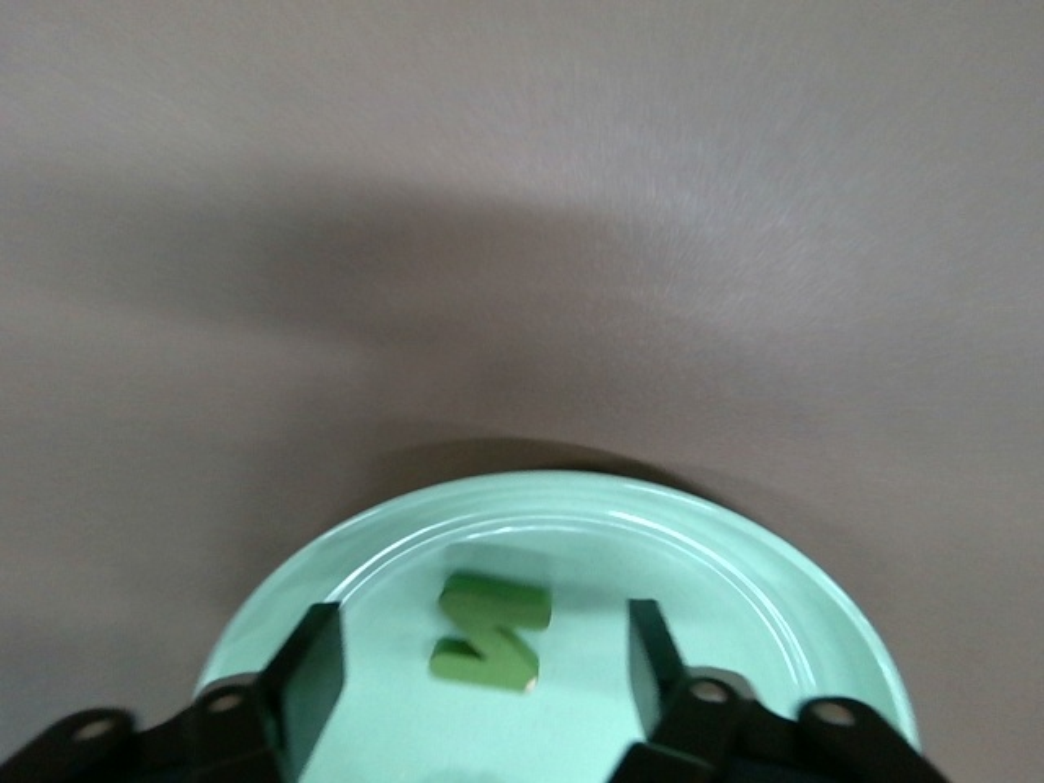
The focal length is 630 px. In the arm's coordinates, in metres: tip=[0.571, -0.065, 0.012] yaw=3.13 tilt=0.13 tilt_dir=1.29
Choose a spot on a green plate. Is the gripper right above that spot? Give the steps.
Green plate: at (752, 610)
Going straight down, the gripper lands at: (486, 608)
Error right in the picture ≈ 0.074 m
Error up in the picture ≈ -0.003 m
Picture right, in the arm's axes = (cos(yaw), sin(yaw)) = (cos(3.13), sin(3.13)) = (-1.000, 0.012)
Picture up, in the arm's axes = (-sin(yaw), cos(yaw)) = (-0.012, -1.000)
Move = error right × picture right + error up × picture up = 0.074 × (-1.000, 0.012) + (-0.003) × (-0.012, -1.000) = (-0.074, 0.004) m
New position = tip + move = (0.571, -0.065) + (-0.074, 0.004) = (0.497, -0.061) m
Distance to move = √((-0.074)² + 0.004²) = 0.074 m
Lined up (within 0.02 m)? 0.074 ≥ 0.02, so no
